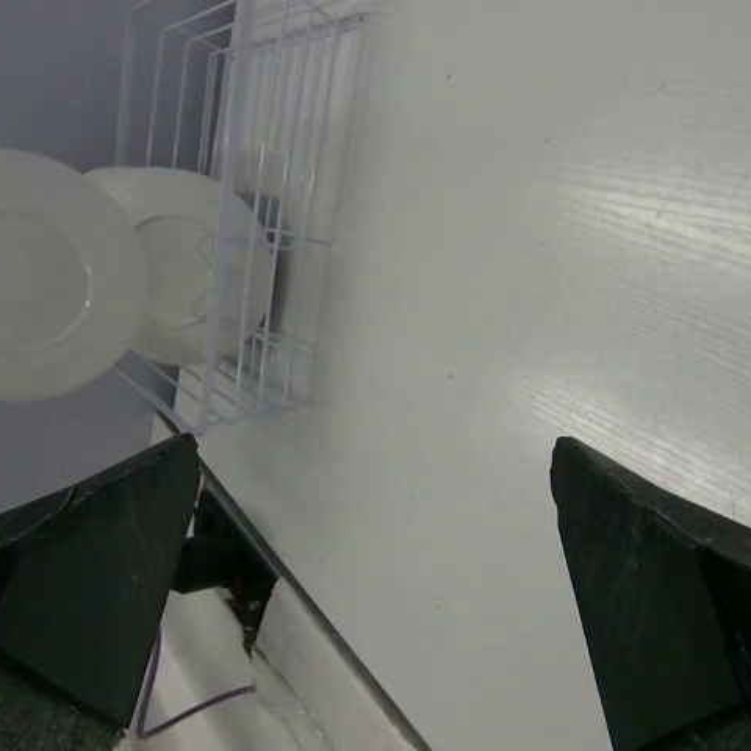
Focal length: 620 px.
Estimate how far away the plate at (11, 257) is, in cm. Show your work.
Physical span ≈ 19.6 cm
Edges: (13, 150), (13, 399)
Span in pixels = 399 − 150 = 249 px
Depth = focal length × physical span ÷ span in pixels = 620 × 19.6 ÷ 249 = 48.8 cm
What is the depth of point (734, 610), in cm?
6.8
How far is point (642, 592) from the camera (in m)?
0.09
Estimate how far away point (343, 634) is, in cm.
56.9
